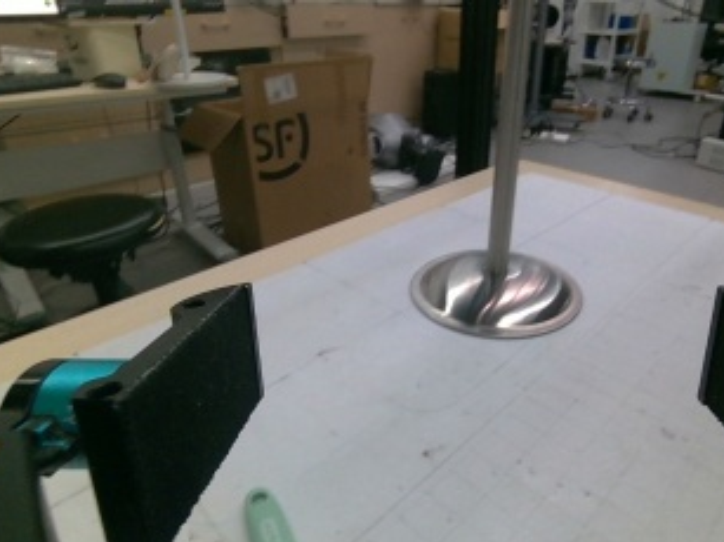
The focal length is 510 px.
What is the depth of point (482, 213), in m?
0.608
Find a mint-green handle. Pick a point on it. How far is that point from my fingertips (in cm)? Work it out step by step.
Where the fingertips would meet: pixel (473, 316), depth ≈ 11.4 cm
Mint-green handle: pixel (272, 536), depth ≈ 24.4 cm
Forward = object depth - fingertip depth = 24.4 - 11.4 = 13.0 cm
Right of the fingertips ≈ -8.5 cm
Down from the fingertips ≈ 11.4 cm
Distance = sqrt(forward^2 + right^2 + down^2) = sqrt(13.0^2 + (-8.5)^2 + 11.4^2) = 19.3 cm
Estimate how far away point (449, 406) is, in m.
0.325
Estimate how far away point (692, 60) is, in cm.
482.4
